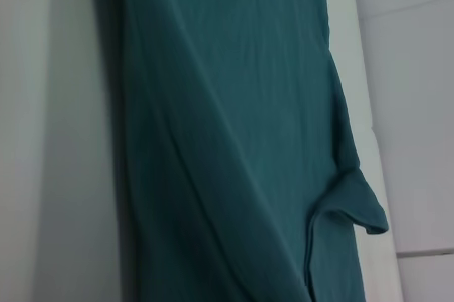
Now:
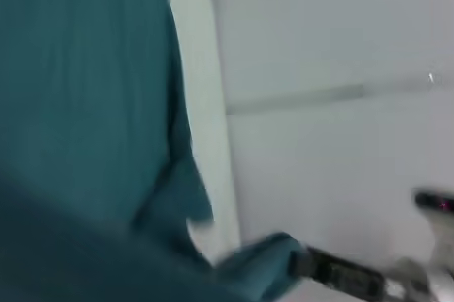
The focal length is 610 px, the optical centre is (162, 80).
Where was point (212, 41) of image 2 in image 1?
[381, 184]
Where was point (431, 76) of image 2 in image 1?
out of view
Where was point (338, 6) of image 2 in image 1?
out of view
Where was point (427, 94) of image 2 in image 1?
out of view
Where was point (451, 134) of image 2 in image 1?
out of view
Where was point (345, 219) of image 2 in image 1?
out of view
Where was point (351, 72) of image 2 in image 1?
out of view
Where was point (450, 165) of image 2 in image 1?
out of view
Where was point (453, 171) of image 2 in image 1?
out of view
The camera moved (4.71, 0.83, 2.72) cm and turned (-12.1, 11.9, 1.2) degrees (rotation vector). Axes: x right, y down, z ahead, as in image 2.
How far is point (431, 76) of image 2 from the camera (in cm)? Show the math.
Match in image 1: out of view, so can't triangulate
Depth by eye: about 80.1 cm
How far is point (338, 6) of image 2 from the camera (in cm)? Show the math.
Match in image 1: out of view, so can't triangulate
Depth by eye: about 86.0 cm
